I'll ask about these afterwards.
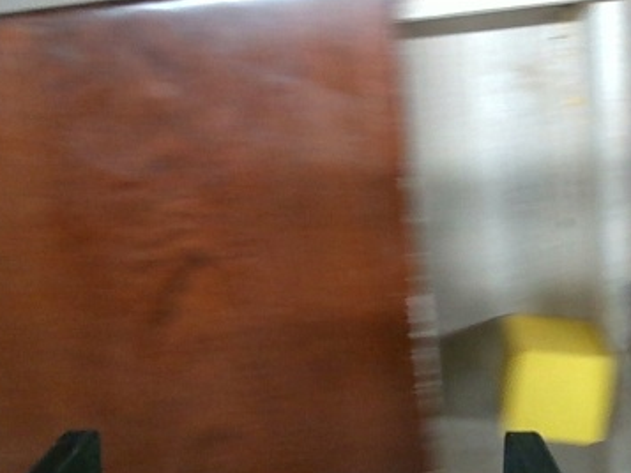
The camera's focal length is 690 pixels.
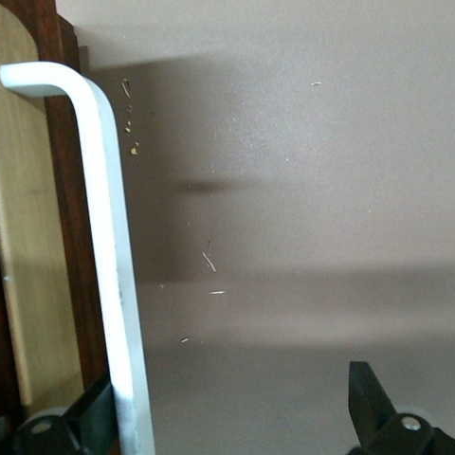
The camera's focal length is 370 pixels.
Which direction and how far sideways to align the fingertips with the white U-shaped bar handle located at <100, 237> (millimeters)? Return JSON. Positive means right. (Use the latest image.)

{"right_mm": -46}

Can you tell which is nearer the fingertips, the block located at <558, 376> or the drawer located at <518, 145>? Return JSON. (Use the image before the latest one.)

{"result": "block"}

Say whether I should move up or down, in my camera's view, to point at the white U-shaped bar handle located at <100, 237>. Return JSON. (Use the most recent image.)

{"result": "up"}

